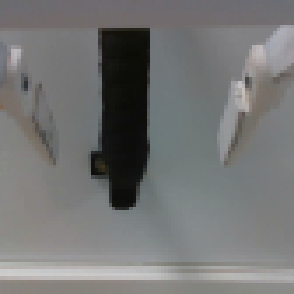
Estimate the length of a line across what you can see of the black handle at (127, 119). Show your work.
True size ≈ 2.5 cm
Opposite edges: (103, 119), (145, 119)
Size in the image = 145 - 103 = 42 px
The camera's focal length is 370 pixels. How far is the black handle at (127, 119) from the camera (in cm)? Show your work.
Depth = focal length · true size / size in the image = 370 · 2.5 / 42 = 22.0 cm
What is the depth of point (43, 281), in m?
0.332
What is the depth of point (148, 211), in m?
0.321
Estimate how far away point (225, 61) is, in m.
0.282
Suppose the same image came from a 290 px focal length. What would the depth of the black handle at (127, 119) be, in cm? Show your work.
Depth = focal length · true size / size in the image = 290 · 2.5 / 42 = 17.3 cm
